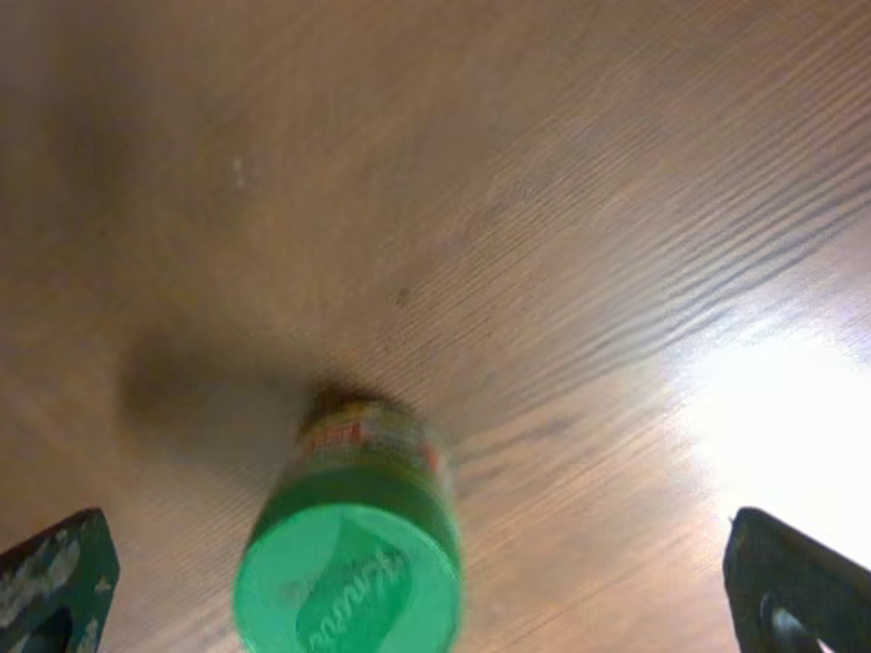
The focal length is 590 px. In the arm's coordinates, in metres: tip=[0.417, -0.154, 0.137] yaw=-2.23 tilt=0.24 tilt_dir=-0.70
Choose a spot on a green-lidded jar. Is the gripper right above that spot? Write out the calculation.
Green-lidded jar: pixel (347, 588)
Spot straight below the gripper: (423, 341)
Gap right in the picture: about -0.021 m
Gap up in the picture: about -0.053 m
Picture right, in the arm's axes = (cos(yaw), sin(yaw)) = (cos(-2.23), sin(-2.23)) = (-0.612, -0.790)
Picture up, in the arm's axes = (-sin(yaw), cos(yaw)) = (0.790, -0.612)
Move = gap right * picture right + gap up * picture up = -0.021 * (-0.612, -0.790) + (-0.053) * (0.790, -0.612) = (-0.029, 0.049) m
Target = tip + move = (0.417, -0.154) + (-0.029, 0.049) = (0.388, -0.105) m
Distance to move = sqrt((-0.029)^2 + 0.049^2) = 0.057 m
Lined up (within 0.02 m)? 0.057 >= 0.02, so no
